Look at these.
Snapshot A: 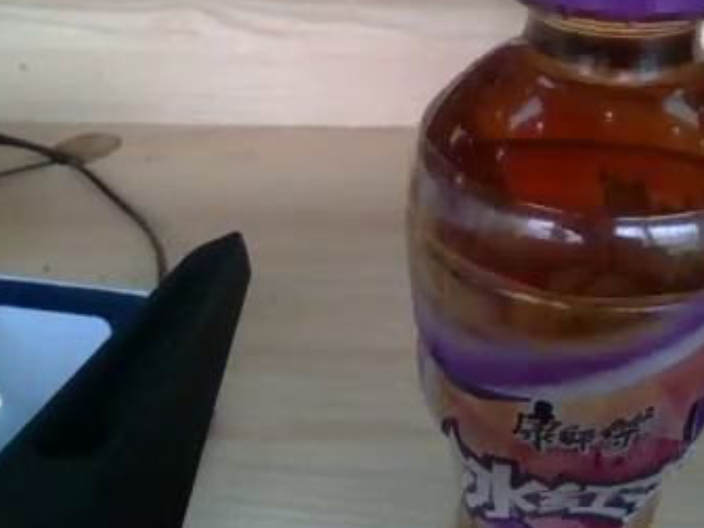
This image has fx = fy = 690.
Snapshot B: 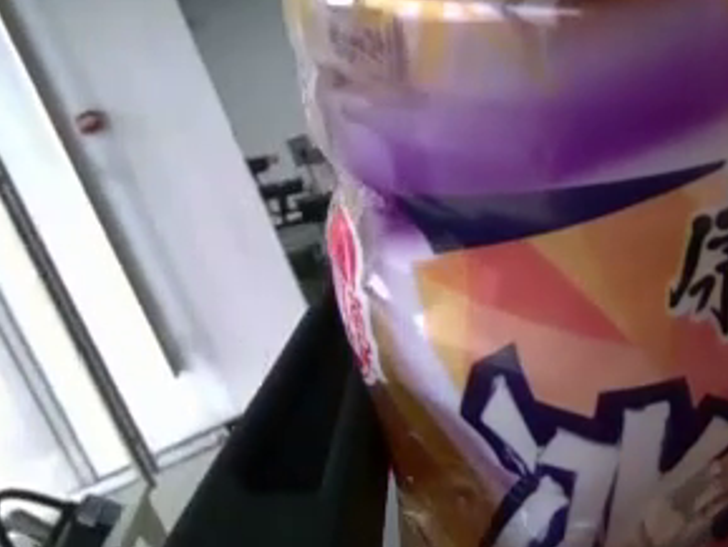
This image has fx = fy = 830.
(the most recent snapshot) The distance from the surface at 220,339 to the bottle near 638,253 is 319.7 cm.
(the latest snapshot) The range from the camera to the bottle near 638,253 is 6.3 cm.
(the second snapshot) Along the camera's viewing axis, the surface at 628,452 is 7.2 cm out.
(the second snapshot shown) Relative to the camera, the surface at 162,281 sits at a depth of 316.9 cm.
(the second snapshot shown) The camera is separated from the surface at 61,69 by 304.2 cm.
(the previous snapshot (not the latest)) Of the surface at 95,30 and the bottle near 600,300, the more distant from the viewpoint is the surface at 95,30.
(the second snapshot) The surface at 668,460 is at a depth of 7.2 cm.
